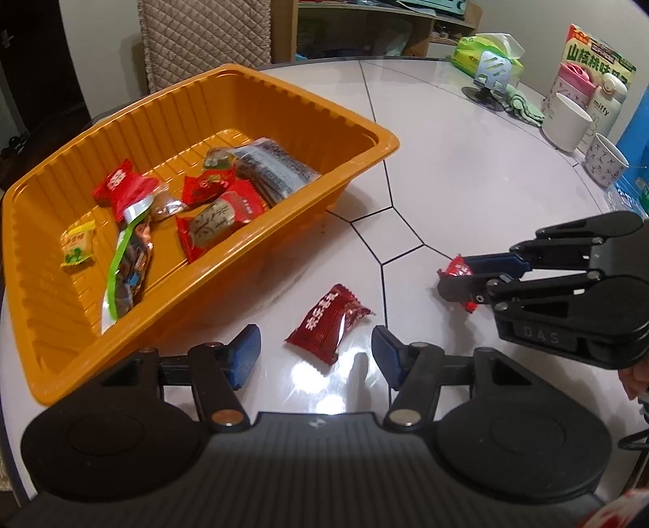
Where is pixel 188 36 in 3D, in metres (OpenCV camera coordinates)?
(-0.407, -0.701, 0.705)

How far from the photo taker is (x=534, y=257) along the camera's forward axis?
0.537 feet

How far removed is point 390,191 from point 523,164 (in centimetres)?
23.4

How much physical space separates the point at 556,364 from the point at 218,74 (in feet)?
1.364

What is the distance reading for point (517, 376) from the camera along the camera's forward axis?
71mm

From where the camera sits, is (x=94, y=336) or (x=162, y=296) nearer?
(x=162, y=296)

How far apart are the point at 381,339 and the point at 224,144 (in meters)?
0.253

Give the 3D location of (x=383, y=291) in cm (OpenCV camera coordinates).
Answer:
(4.7, 2.4, 20.9)

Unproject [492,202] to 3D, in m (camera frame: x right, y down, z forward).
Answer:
(0.184, -0.058, 0.276)

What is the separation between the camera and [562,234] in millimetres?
154

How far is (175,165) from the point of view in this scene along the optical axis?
0.265 metres

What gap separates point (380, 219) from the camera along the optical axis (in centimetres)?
24.7

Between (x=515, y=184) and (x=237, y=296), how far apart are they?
13.01 inches

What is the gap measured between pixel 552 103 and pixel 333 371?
22.06 inches

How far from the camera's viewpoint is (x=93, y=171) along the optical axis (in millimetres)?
214

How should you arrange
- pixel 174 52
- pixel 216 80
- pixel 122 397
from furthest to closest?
pixel 174 52 > pixel 216 80 > pixel 122 397

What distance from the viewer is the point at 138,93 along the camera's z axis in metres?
0.962

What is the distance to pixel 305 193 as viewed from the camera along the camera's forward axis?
16.2cm

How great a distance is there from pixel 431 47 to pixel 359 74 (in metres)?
0.879

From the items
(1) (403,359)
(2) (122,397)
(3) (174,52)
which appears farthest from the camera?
(3) (174,52)

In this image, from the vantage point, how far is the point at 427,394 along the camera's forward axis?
0.069 meters

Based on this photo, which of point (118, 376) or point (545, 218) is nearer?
point (118, 376)
